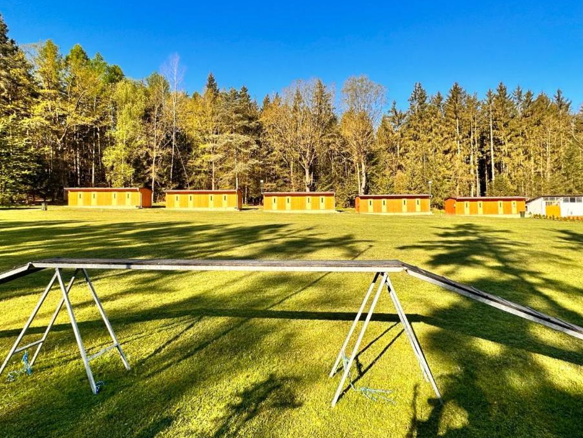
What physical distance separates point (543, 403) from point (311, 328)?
2.87m

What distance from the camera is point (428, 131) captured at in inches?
2031

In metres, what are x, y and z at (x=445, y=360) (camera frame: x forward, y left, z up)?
(3.91, -1.96, -1.76)

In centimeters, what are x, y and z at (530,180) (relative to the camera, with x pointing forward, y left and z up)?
(4665, -3747, 616)

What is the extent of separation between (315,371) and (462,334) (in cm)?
250

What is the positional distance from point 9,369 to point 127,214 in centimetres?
2881

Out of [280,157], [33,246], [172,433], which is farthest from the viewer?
[280,157]

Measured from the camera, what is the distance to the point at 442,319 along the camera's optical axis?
5240 millimetres

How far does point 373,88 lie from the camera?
42607 millimetres

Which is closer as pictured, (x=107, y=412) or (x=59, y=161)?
(x=107, y=412)

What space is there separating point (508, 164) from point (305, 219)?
4244 cm

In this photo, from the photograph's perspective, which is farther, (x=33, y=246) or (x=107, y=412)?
(x=33, y=246)

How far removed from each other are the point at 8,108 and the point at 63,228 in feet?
115

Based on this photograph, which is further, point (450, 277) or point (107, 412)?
point (450, 277)

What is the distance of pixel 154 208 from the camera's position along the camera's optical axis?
132 ft

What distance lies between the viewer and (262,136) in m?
49.9

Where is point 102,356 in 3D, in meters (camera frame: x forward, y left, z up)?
(4.10, 2.36, -1.72)

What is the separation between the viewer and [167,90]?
46.3 meters

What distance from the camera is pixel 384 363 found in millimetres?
3853

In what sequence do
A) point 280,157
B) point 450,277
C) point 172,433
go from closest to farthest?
point 172,433, point 450,277, point 280,157

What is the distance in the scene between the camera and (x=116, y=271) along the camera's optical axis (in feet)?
28.8

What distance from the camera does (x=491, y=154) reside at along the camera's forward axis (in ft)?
166

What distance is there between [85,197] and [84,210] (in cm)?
597
